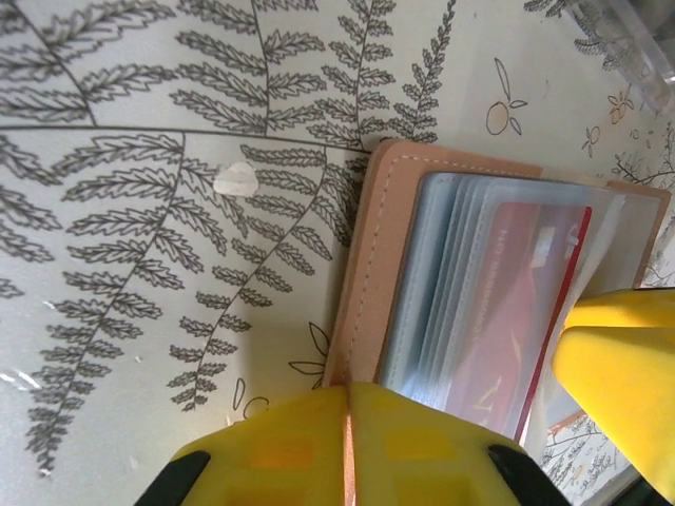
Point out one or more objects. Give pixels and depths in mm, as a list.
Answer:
- red card (517, 306): 108 mm
- card holder (374, 265): 84 mm

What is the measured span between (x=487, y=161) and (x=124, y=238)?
0.076 m

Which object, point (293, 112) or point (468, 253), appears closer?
point (293, 112)

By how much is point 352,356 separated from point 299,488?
35 mm

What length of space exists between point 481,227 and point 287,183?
4.4 cm

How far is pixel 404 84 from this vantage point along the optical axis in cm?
8.1

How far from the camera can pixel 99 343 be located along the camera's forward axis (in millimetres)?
63

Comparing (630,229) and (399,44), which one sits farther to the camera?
(630,229)

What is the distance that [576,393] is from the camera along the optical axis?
111mm

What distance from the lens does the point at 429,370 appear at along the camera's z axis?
0.098m

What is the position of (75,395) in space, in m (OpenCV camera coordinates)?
(-0.041, 0.022, 0.063)

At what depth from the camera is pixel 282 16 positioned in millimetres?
64

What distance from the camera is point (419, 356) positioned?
9.6cm

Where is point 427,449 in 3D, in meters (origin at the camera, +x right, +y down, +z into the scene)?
(0.015, 0.033, 0.070)

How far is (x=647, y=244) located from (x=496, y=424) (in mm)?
103

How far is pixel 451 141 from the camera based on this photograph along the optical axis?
94 millimetres

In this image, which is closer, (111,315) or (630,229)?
(111,315)

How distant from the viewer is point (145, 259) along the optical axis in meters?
0.063
